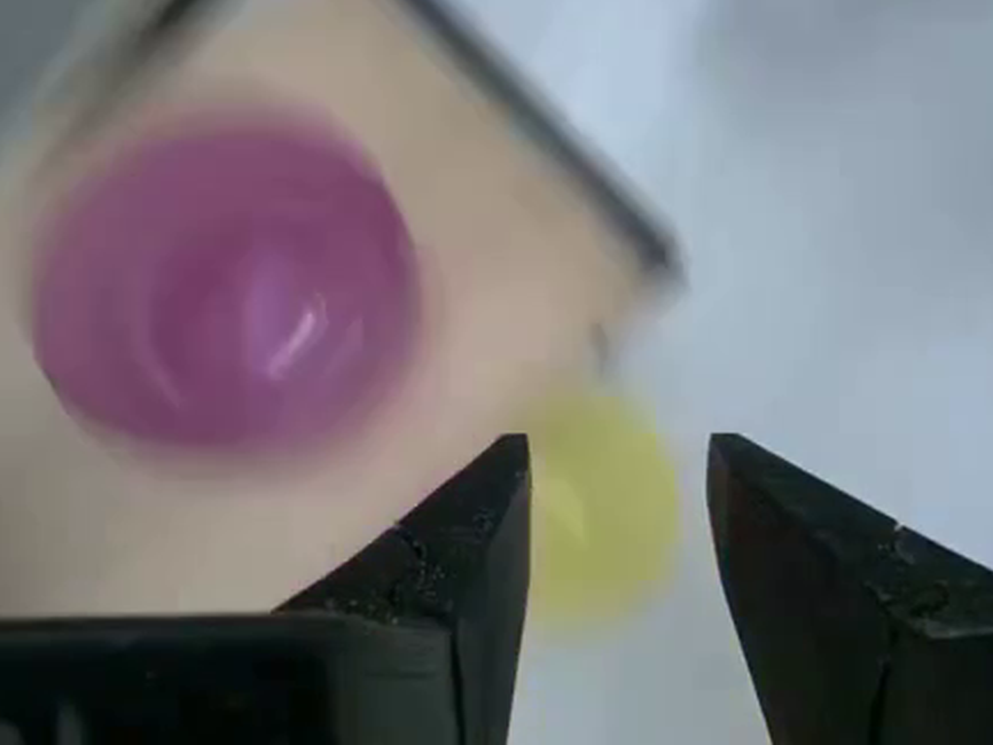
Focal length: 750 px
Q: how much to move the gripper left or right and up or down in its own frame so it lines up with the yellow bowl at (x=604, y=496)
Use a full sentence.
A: To line the gripper up with the yellow bowl at (x=604, y=496) in its own frame, it should move 2.2 cm to the right and 20.4 cm down.
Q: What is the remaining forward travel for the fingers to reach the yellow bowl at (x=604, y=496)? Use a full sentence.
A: To be level with the yellow bowl at (x=604, y=496), the gripper must still advance 32.3 cm.
